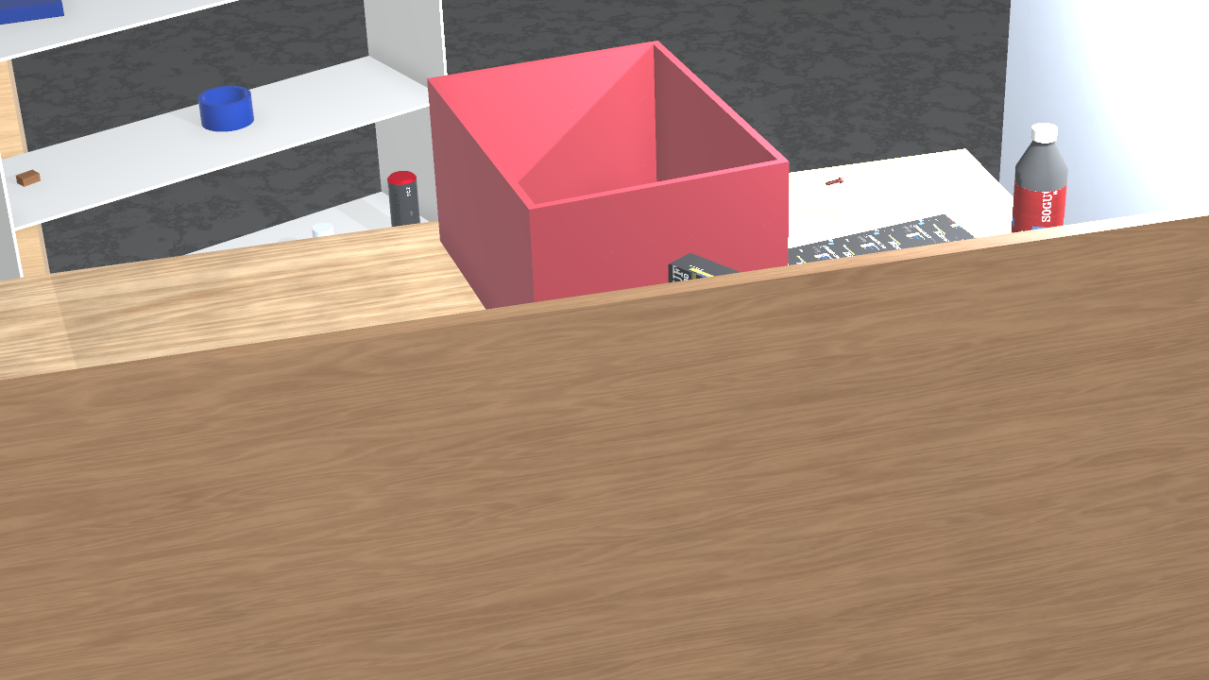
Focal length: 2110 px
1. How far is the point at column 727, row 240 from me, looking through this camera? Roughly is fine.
2.3 m.
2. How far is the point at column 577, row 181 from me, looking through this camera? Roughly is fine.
2.7 m.
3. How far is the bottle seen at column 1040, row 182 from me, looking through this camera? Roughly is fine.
2.5 m.
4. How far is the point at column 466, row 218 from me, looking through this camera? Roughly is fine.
2.5 m.
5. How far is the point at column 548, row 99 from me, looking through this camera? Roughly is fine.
2.6 m.
